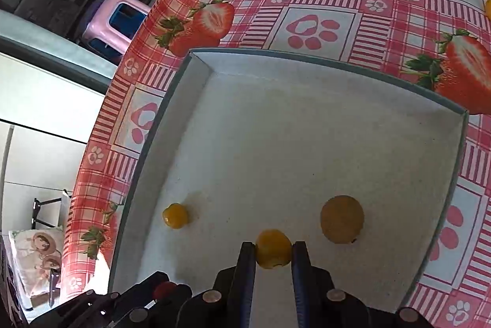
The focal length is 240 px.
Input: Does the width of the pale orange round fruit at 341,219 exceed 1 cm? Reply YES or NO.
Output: YES
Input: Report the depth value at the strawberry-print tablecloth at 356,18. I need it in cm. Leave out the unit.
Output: 16.0
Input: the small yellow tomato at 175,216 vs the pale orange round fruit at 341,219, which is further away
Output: small yellow tomato
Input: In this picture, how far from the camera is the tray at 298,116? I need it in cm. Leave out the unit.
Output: 16.5
